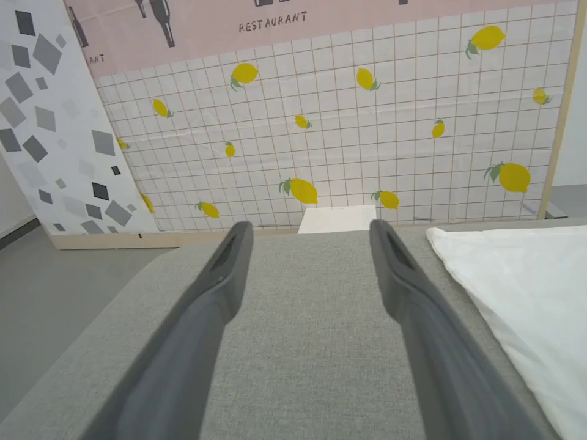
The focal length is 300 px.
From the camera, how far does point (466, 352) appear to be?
64 millimetres

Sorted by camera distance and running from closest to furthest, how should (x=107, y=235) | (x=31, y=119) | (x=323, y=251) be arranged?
(x=323, y=251), (x=31, y=119), (x=107, y=235)

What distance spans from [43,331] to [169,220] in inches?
20.59

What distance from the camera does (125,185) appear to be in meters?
1.088

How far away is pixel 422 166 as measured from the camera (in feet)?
2.802

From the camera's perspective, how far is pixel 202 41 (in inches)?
30.99

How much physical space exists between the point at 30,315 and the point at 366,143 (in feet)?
4.170

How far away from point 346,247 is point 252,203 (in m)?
0.684

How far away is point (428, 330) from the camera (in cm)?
7.1

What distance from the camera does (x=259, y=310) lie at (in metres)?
0.306

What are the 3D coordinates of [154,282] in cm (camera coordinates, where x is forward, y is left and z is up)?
(39.4, 18.1, -8.0)

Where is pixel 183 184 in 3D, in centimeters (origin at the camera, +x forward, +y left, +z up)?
(104.0, 38.1, 12.3)

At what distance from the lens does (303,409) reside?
21.1 cm

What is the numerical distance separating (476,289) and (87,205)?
1.336m

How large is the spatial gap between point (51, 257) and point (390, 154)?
4.947 feet

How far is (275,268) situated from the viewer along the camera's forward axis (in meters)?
0.364

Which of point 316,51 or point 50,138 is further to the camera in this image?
point 50,138

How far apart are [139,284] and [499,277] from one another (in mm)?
414

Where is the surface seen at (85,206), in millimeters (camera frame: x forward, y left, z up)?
(1178, 821, 55)

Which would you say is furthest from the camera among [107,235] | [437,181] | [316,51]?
[107,235]

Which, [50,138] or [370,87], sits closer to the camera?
[370,87]

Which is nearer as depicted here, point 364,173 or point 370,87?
point 370,87

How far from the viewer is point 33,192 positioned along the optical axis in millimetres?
1188
